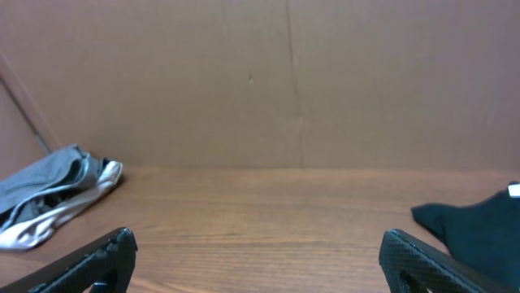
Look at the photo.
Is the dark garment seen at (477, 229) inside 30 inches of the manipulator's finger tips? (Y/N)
Y

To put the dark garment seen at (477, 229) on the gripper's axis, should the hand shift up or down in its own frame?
down

